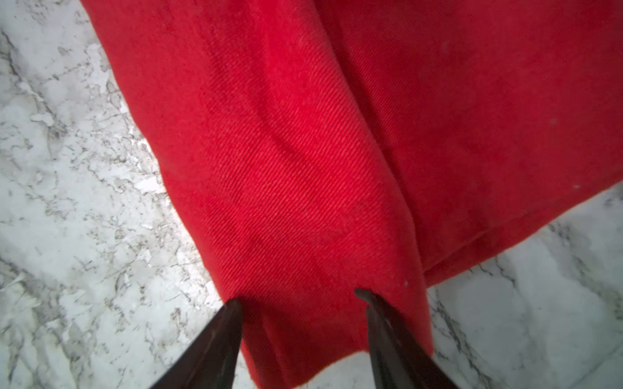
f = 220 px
> How far do I shift left or right to line up with the pants at pixel (303, 151)? Use millimetres.
1 to the left
> In gripper-forward terms, how far away is the pants at pixel (303, 151) from the tips? Use millimetres. Just the number.
23
> From what the wrist cam shows, up or down to be dead-on the pants at pixel (303, 151)?
up
